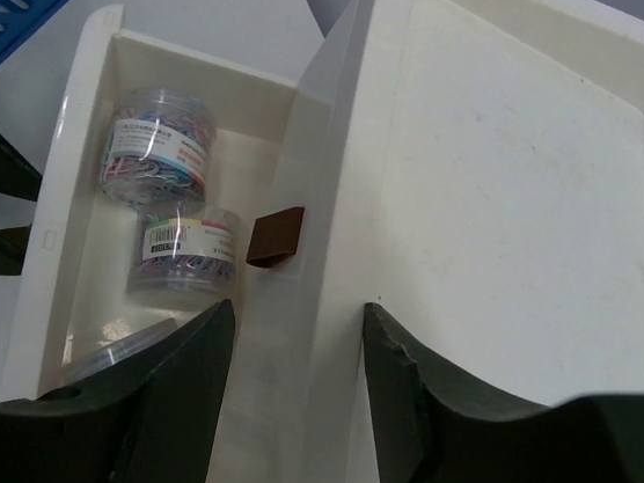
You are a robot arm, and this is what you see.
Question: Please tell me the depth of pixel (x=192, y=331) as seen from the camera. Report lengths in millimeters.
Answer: 112

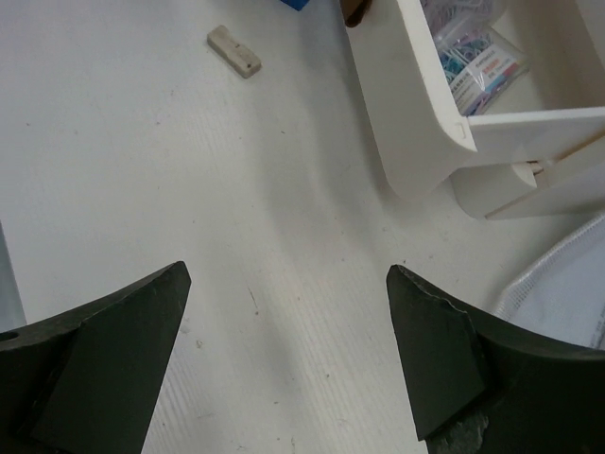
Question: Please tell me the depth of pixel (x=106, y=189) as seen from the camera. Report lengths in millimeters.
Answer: 297

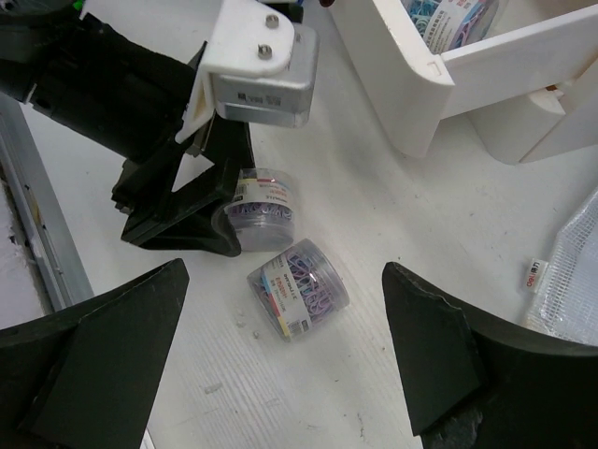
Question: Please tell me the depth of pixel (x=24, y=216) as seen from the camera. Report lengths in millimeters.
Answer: 350

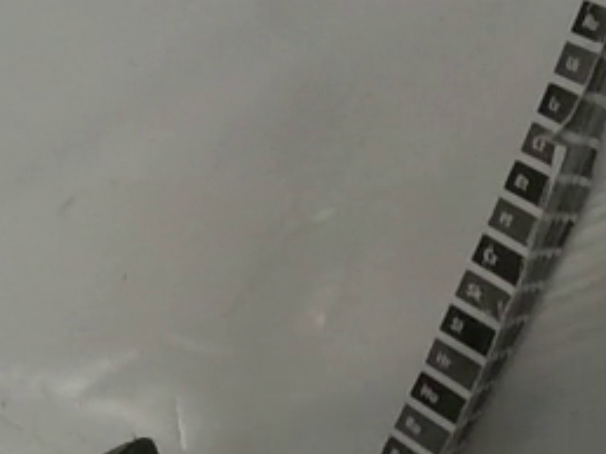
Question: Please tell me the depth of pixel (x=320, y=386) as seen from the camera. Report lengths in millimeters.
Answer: 207

